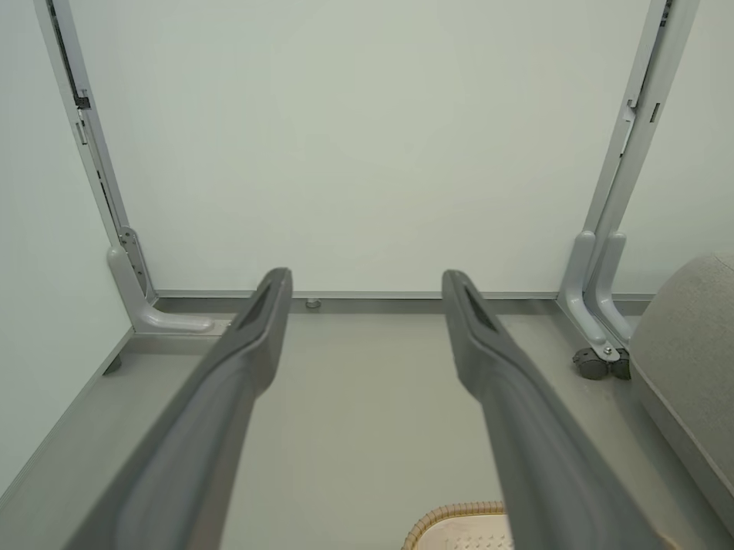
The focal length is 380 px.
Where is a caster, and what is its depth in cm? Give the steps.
Pixel: (593, 366)
Edges: (575, 352), (603, 377)
Apparent span = √((603 - 575)² + (377 - 352)²) = 38 px
Physical span ≈ 6.9 cm
Distance from the camera = focal length × physical span / apparent span = 380 × 6.9 / 38 = 69.0 cm
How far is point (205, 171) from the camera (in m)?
0.721
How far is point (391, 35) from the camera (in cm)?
61.3
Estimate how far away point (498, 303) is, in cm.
94.7
